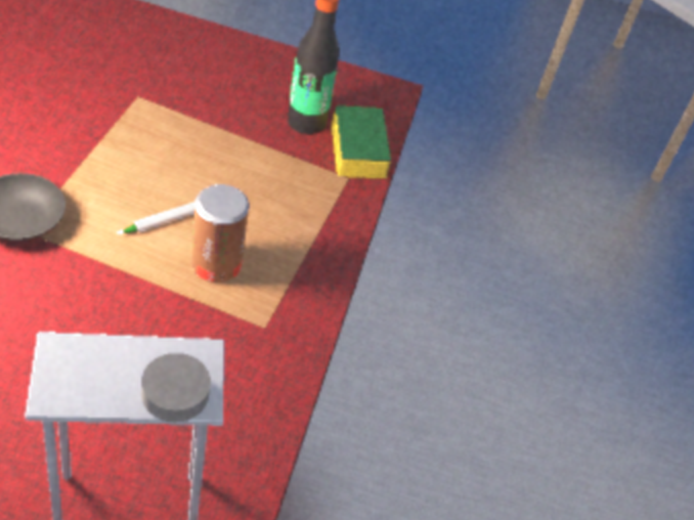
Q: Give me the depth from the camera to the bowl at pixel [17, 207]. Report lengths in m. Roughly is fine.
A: 1.4 m
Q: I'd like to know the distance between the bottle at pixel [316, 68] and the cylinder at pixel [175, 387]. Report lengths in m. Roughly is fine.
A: 0.7 m
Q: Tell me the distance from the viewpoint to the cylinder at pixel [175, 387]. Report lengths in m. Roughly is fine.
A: 1.0 m
